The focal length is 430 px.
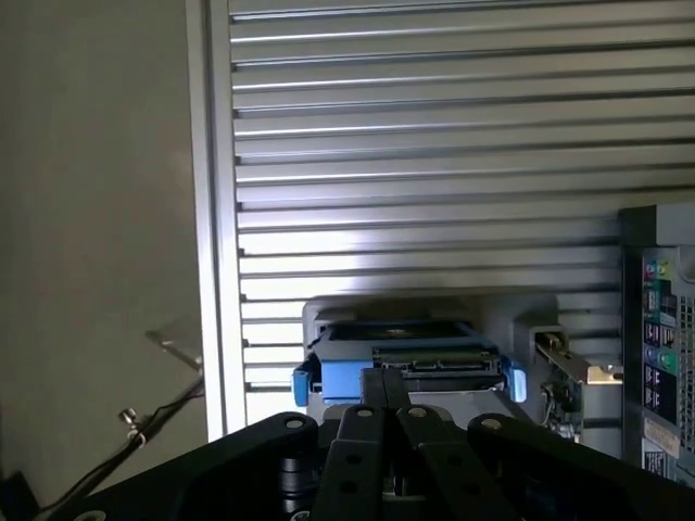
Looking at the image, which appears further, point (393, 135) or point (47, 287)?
point (47, 287)

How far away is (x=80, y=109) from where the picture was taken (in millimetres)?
1268

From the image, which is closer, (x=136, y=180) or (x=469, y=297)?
(x=469, y=297)

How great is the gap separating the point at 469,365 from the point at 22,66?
1.626 meters

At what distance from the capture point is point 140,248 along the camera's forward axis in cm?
127.6

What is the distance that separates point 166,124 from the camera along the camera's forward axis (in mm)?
1241

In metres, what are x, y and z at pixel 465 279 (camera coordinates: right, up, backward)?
(0.101, -0.012, -0.366)

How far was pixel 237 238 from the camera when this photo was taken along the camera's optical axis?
378mm

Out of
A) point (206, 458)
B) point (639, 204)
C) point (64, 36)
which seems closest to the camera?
point (206, 458)

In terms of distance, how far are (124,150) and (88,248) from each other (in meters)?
0.318

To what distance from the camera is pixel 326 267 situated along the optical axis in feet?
1.220

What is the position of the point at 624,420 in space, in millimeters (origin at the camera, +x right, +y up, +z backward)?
(230, -129, -350)

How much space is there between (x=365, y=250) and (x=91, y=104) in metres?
1.274

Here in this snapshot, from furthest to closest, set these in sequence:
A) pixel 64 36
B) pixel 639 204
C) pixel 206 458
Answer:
pixel 64 36 > pixel 639 204 > pixel 206 458

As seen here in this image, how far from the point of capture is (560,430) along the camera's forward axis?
30.1 centimetres

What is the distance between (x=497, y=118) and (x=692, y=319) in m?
0.207

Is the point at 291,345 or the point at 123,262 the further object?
the point at 123,262

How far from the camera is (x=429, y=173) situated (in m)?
0.364

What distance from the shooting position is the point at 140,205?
4.158 ft

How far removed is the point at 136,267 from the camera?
128.0 centimetres

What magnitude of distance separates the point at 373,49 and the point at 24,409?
62.06 inches

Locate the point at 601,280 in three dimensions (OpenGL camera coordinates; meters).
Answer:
(0.216, -0.013, -0.361)

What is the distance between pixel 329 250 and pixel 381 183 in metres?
0.072
